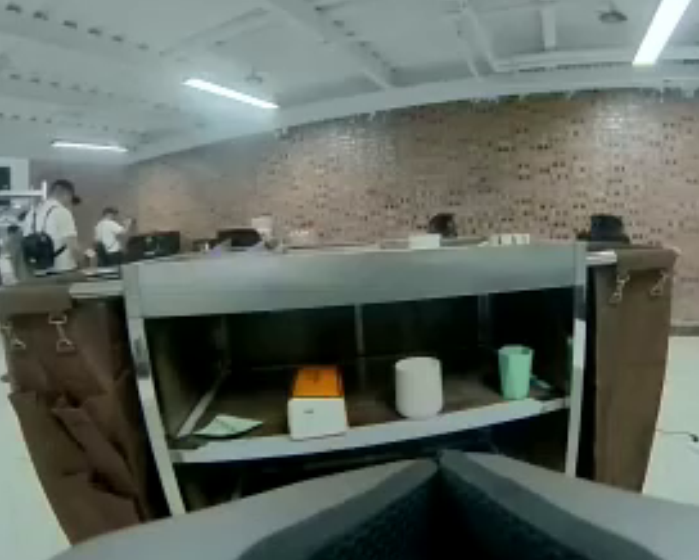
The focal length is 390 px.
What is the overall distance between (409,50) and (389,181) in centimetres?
137.0

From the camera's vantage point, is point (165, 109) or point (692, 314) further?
point (165, 109)

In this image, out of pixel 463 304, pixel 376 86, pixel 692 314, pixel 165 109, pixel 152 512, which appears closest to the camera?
pixel 152 512

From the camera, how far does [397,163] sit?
4.060 meters

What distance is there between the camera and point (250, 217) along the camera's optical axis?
4.931 meters

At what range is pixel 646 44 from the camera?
2.083m

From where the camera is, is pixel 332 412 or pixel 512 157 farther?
pixel 512 157

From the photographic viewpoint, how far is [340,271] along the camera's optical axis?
56.5 cm

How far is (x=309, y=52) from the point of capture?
134.86 inches

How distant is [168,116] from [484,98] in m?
4.012

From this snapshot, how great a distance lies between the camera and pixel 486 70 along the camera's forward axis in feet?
11.008

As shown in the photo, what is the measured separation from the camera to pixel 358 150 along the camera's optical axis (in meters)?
4.231

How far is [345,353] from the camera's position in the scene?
3.385ft

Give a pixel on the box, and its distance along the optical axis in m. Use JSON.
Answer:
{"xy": [317, 399], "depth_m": 0.618}

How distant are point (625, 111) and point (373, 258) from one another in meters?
3.912

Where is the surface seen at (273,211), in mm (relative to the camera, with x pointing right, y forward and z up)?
(-939, 4775, 829)

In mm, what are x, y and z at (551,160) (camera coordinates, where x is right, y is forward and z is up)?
(1953, 3377, 1201)

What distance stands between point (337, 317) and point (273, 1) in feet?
8.074
